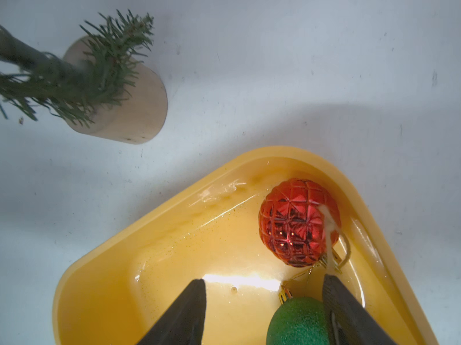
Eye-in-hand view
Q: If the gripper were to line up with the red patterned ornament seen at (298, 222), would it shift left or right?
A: That's right.
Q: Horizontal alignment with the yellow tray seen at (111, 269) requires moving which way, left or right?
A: I'd say left.
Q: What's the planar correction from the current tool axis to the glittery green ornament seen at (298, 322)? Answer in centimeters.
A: The gripper should go 3.1 centimeters right and 5.0 centimeters down.
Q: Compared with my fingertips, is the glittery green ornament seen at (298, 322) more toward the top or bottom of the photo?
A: The glittery green ornament seen at (298, 322) is closer to the bottom edge than the fingertips.
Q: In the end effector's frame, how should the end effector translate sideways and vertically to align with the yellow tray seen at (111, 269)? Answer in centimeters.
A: The in-plane displacement from the gripper axis to the yellow tray seen at (111, 269) amounts to 12.3 centimeters left and 5.7 centimeters down.
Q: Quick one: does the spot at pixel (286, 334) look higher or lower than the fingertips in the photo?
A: The spot at pixel (286, 334) is lower in the photo.
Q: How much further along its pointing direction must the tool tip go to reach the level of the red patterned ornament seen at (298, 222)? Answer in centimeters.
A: It's 3.3 centimeters.
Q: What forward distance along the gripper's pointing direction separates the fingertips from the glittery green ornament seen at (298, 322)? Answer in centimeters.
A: Approximately 1.3 centimeters.
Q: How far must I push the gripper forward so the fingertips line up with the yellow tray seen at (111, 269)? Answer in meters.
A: That'd be 0.056 meters.
